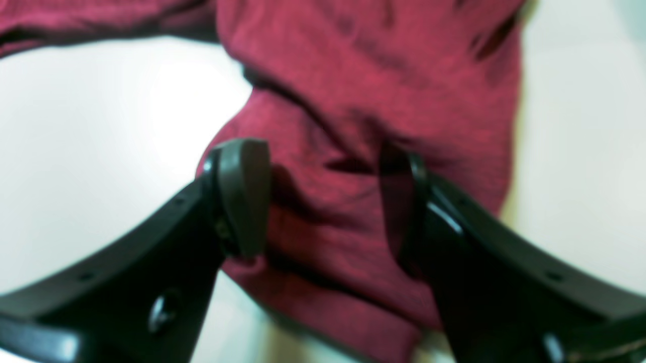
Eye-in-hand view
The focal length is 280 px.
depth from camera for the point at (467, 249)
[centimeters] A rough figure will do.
7 cm
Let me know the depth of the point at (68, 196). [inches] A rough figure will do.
5 in
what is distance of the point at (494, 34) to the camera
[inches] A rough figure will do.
5 in
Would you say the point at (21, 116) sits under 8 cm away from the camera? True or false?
False
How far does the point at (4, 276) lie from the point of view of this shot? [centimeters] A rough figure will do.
12 cm
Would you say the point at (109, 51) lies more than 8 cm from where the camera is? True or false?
True
